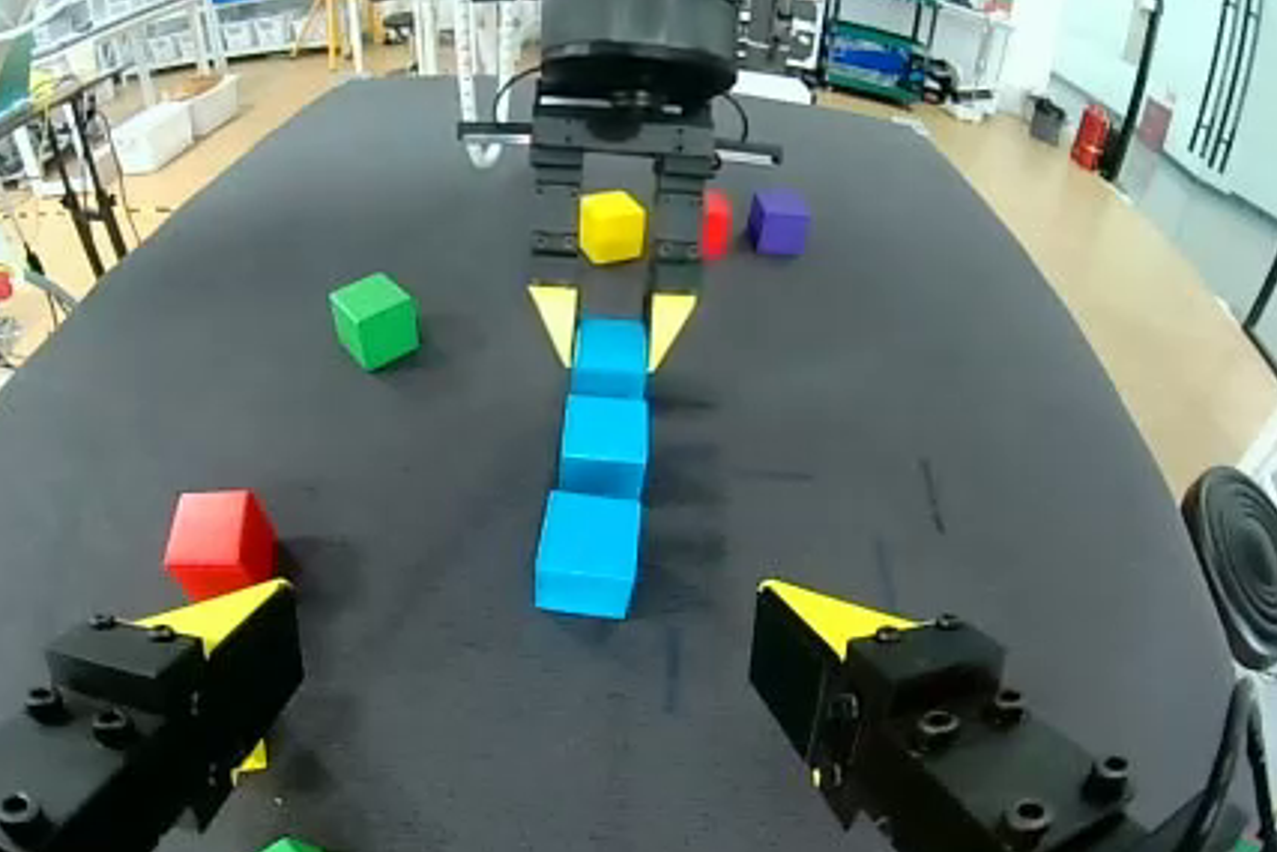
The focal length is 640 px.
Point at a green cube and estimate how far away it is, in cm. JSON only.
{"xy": [372, 309], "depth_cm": 27.9}
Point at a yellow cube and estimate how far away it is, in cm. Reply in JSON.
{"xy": [611, 225], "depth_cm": 35.2}
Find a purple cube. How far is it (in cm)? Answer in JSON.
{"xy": [779, 213], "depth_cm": 35.7}
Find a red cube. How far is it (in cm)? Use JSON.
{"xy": [219, 554], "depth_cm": 17.7}
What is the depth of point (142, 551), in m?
0.207
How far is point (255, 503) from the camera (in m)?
0.201
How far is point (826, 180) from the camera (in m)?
0.459
